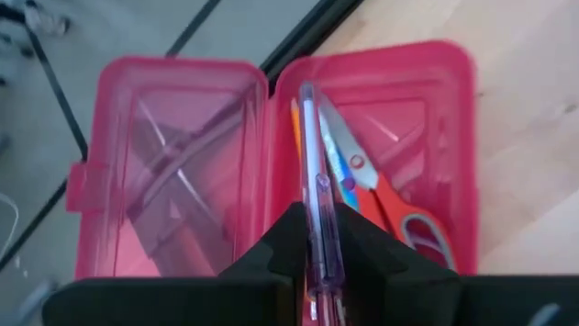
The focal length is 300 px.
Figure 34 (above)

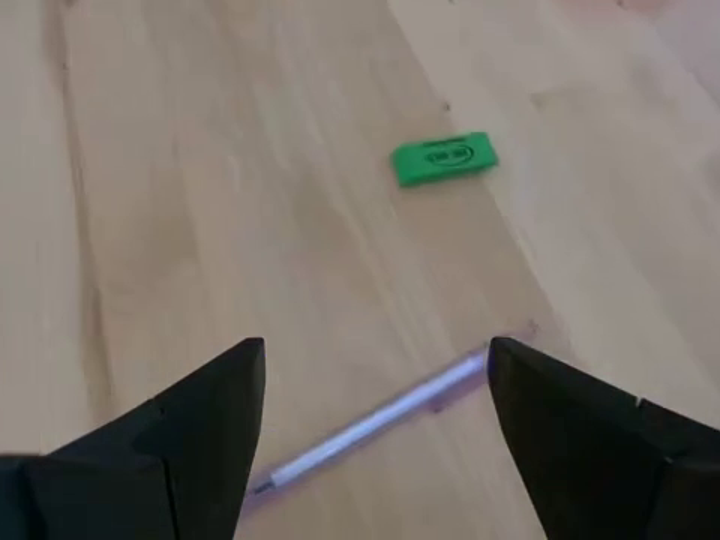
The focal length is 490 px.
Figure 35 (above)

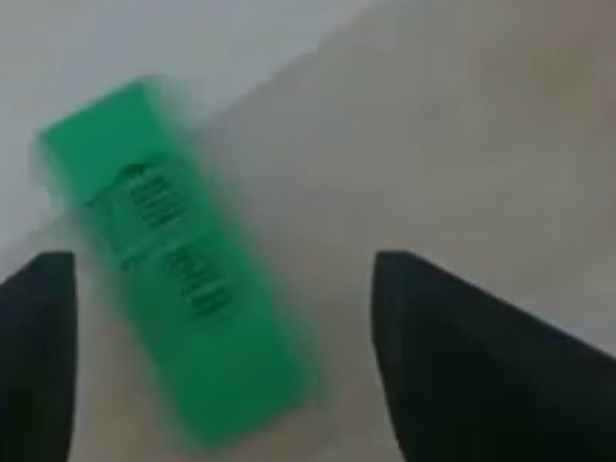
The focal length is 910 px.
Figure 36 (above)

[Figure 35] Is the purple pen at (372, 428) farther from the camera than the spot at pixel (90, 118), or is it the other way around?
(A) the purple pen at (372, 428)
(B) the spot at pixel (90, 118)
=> (B)
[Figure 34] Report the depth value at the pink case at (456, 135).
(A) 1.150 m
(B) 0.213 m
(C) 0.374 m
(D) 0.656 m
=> (B)
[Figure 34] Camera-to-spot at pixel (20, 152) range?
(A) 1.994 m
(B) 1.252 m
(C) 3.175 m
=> (A)
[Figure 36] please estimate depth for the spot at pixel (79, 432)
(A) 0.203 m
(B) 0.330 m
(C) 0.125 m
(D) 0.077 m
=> (C)
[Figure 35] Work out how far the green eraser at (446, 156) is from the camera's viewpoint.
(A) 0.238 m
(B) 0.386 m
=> (A)
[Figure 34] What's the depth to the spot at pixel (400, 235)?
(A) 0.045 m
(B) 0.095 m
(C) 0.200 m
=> (C)
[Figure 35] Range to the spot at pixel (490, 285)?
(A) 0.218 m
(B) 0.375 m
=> (A)
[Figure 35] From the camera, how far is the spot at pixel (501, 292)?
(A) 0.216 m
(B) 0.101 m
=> (A)
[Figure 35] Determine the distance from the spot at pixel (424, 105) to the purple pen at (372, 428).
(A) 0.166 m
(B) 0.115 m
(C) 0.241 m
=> (A)
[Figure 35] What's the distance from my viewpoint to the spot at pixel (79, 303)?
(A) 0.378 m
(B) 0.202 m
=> (B)
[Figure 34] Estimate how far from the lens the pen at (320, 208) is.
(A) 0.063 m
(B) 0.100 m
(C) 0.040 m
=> (B)
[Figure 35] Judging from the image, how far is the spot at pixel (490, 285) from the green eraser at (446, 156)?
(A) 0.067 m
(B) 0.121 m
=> (A)
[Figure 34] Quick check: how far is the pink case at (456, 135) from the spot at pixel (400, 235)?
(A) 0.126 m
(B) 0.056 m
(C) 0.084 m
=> (C)
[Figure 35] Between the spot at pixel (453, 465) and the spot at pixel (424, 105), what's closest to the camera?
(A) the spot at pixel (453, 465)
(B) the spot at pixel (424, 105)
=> (A)
